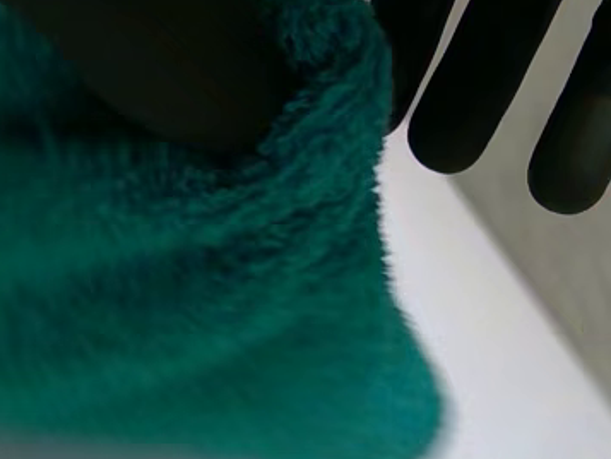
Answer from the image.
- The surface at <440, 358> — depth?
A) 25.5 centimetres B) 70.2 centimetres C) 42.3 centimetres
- C)
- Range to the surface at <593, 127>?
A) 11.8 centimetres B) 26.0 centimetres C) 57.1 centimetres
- A)
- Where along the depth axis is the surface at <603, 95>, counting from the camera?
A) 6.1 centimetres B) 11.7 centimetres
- B)
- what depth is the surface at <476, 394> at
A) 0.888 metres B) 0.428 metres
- B)
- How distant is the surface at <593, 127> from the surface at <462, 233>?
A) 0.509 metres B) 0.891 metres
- A)
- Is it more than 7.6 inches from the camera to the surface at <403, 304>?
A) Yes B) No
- A)
